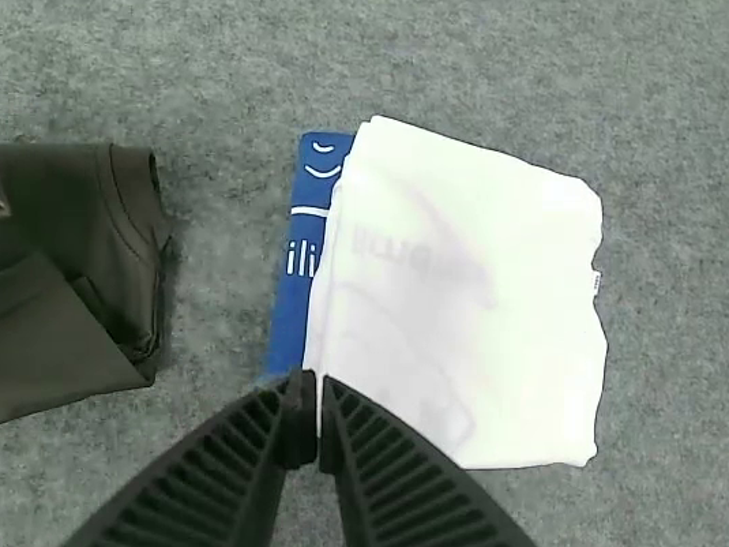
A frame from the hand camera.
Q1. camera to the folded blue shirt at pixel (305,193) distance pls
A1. approximately 0.334 meters

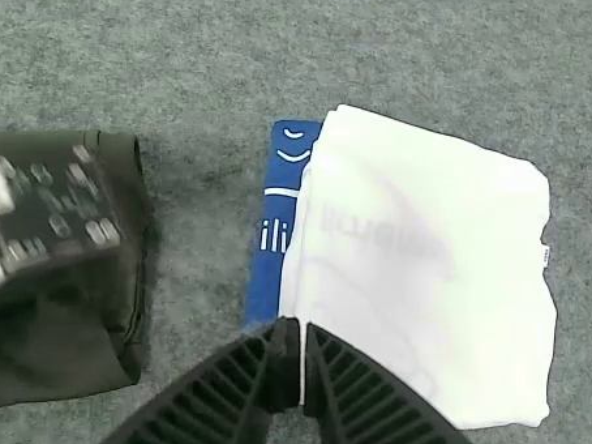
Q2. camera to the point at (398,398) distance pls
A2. approximately 0.102 meters

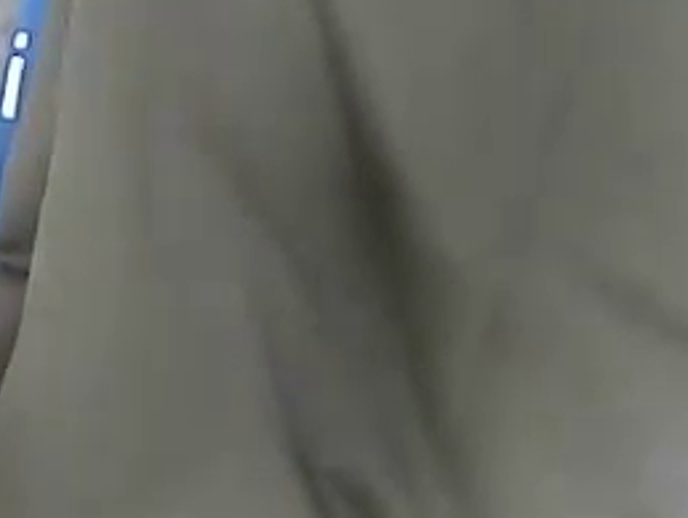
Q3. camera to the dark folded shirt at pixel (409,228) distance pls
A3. approximately 0.236 meters

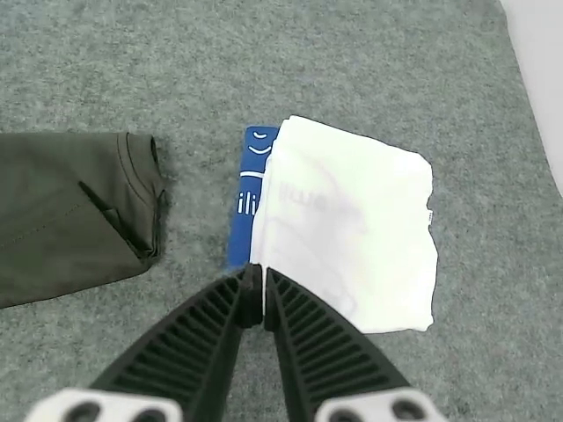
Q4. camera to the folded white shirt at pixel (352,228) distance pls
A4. approximately 0.315 meters

